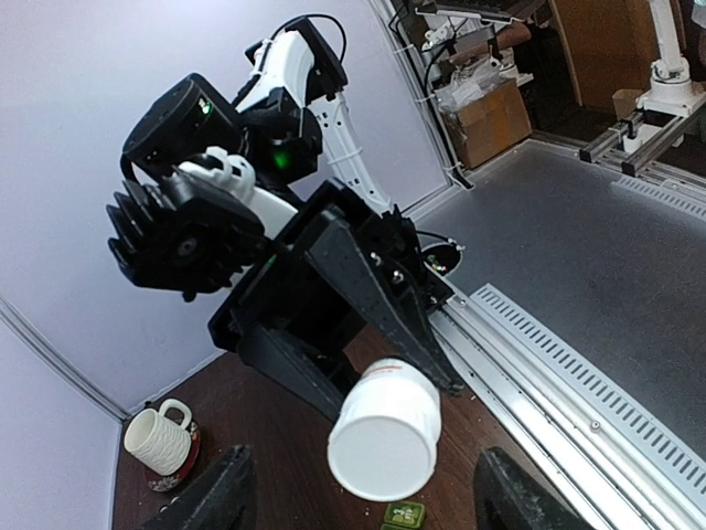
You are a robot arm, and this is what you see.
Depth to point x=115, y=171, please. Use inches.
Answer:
22.8 in.
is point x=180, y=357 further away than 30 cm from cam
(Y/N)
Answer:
Y
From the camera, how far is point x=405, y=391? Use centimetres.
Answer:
Roughly 10.7 cm.
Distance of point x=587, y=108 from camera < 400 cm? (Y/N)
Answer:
Y
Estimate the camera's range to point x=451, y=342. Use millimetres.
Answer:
Depth: 508 mm.
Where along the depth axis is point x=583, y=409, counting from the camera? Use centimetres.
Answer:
The depth is 34.4 cm.
